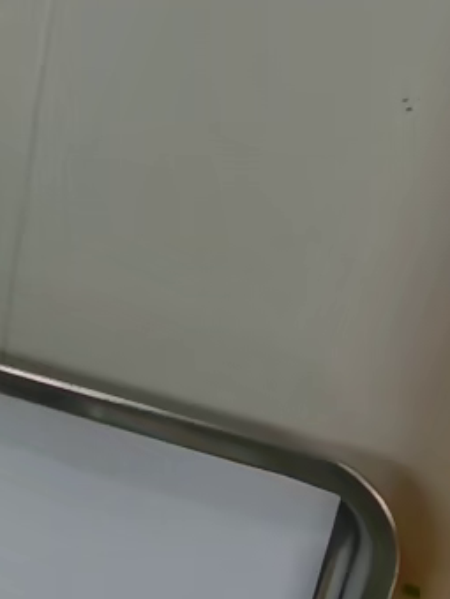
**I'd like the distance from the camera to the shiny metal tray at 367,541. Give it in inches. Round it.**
10 in

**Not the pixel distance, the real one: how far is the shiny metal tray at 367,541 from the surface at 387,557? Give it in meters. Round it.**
0.01 m

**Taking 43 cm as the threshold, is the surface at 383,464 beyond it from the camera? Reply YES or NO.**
NO

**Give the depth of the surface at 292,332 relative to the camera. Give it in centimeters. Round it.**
27 cm

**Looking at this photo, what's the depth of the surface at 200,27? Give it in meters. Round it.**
0.27 m

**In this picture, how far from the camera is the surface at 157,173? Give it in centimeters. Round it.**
28 cm

